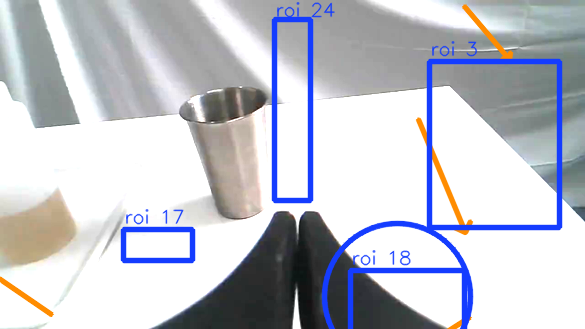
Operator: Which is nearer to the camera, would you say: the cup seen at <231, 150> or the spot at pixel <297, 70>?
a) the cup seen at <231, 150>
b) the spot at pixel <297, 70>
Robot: a)
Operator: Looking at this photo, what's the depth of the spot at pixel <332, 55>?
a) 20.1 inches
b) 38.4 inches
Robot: b)
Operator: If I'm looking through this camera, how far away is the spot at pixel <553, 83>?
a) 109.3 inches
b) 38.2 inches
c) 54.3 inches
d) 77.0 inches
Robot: b)
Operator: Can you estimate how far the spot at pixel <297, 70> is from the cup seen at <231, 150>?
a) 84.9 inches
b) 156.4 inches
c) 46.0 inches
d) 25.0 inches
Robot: d)
